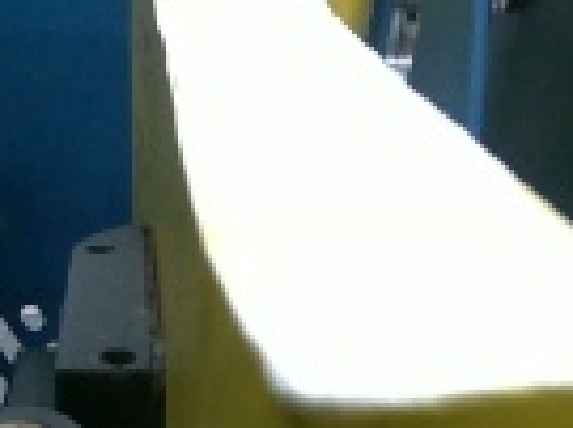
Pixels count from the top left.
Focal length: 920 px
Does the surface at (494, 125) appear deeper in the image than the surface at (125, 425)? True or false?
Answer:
true
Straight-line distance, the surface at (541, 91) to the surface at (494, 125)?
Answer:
17.4 cm
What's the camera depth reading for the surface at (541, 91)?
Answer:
200.3 cm
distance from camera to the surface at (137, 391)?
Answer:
8.3 cm
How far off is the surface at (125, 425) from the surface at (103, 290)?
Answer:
2.0 cm
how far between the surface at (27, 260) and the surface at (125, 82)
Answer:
5.2 cm
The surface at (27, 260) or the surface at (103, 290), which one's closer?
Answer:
the surface at (103, 290)
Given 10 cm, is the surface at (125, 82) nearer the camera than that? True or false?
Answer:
false
